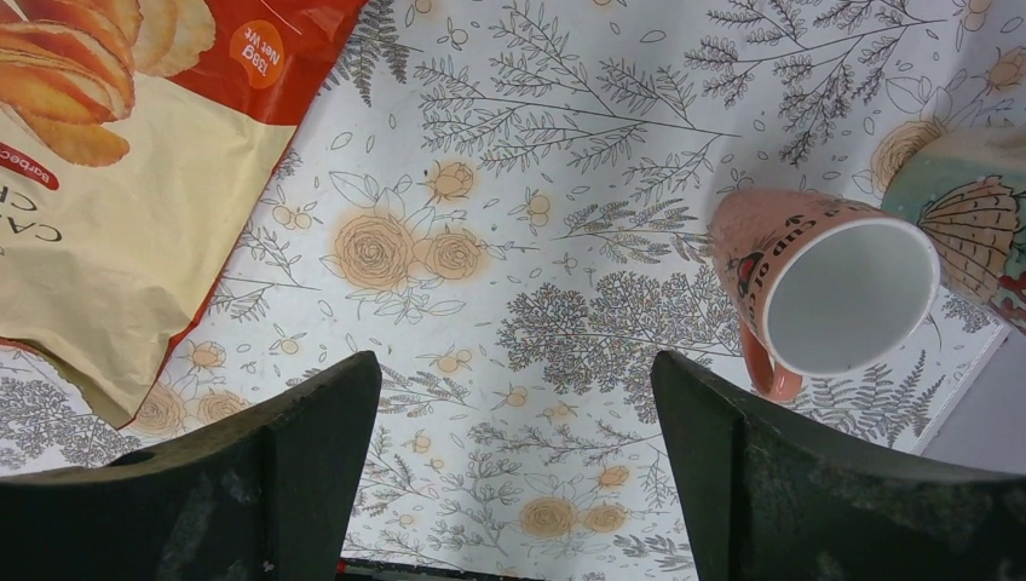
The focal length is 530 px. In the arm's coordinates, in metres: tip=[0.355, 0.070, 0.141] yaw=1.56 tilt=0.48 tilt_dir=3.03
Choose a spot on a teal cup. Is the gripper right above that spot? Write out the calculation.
Teal cup: at (968, 218)
Where the gripper would land: (504, 233)
Offset right in the image ≈ 0.198 m
Offset up in the image ≈ 0.019 m
Image right, in the arm's axes = (cos(yaw), sin(yaw)) = (cos(1.56), sin(1.56)) = (0.011, 1.000)
Image up, in the arm's axes = (-sin(yaw), cos(yaw)) = (-1.000, 0.011)
Move = offset right · image right + offset up · image up = 0.198 · (0.011, 1.000) + 0.019 · (-1.000, 0.011) = (-0.017, 0.198) m
Goal = tip + move = (0.355, 0.070) + (-0.017, 0.198) = (0.338, 0.268) m
Length of the move = √((-0.017)² + 0.198²) = 0.199 m
Lined up (within 0.02 m)? 0.199 ≥ 0.02, so no
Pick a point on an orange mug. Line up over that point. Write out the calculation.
Orange mug: at (835, 292)
Where the gripper would land: (504, 233)
Offset right in the image ≈ 0.149 m
Offset up in the image ≈ -0.015 m
Image right, in the arm's axes = (cos(yaw), sin(yaw)) = (cos(1.56), sin(1.56)) = (0.011, 1.000)
Image up, in the arm's axes = (-sin(yaw), cos(yaw)) = (-1.000, 0.011)
Move = offset right · image right + offset up · image up = 0.149 · (0.011, 1.000) + (-0.015) · (-1.000, 0.011) = (0.017, 0.149) m
Goal = tip + move = (0.355, 0.070) + (0.017, 0.149) = (0.372, 0.219) m
Length of the move = √(0.017² + 0.149²) = 0.150 m
Lined up already (within 0.02 m)? 0.150 ≥ 0.02, so no
